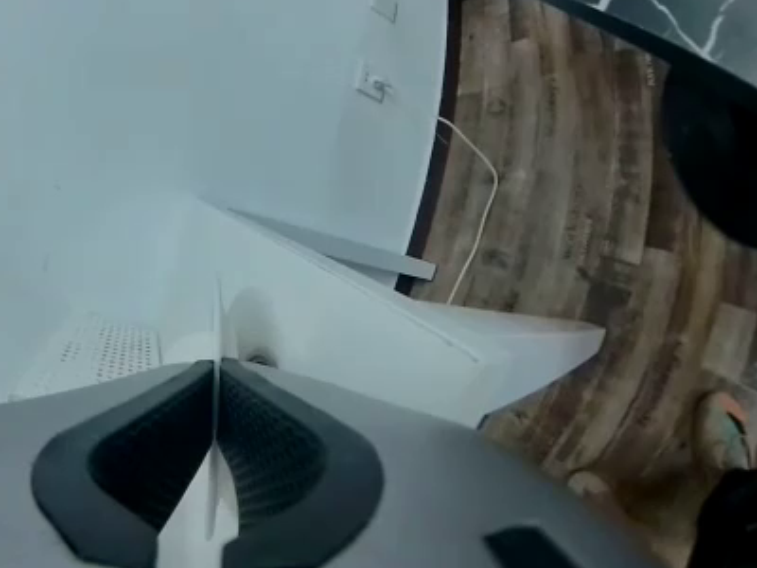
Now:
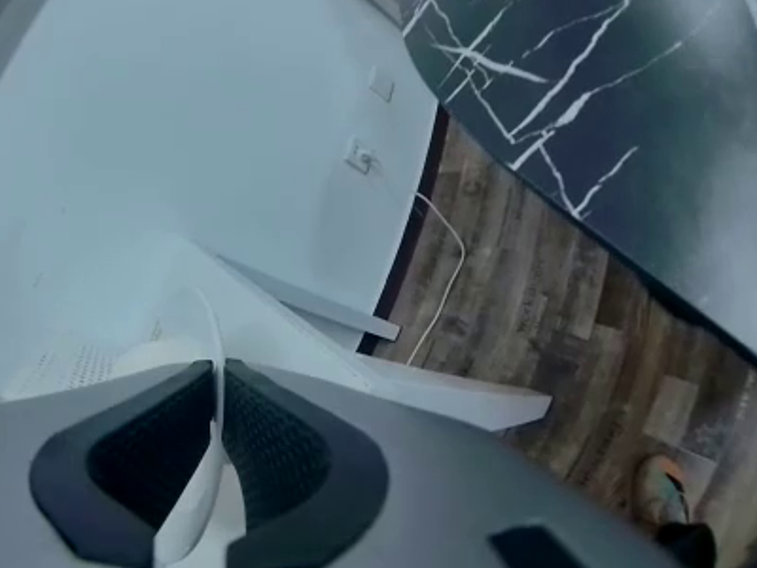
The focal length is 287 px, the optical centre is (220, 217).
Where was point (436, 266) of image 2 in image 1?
[467, 196]
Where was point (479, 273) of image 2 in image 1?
[516, 199]
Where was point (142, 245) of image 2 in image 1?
[149, 211]
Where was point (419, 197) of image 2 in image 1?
[441, 122]
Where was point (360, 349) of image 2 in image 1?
[397, 289]
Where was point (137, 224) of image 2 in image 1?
[140, 189]
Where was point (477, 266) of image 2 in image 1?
[513, 191]
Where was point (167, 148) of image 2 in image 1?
[159, 103]
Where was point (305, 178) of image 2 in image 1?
[316, 114]
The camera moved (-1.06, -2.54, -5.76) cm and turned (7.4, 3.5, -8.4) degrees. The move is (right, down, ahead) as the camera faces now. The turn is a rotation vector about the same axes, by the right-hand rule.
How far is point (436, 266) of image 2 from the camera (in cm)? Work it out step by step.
Match in image 1: (467, 196)
Lens distortion: too large to triangulate
Estimated depth ≈ 79.2 cm
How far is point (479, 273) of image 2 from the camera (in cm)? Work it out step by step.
Match in image 1: (516, 199)
Lens distortion: too large to triangulate
Estimated depth ≈ 66.0 cm
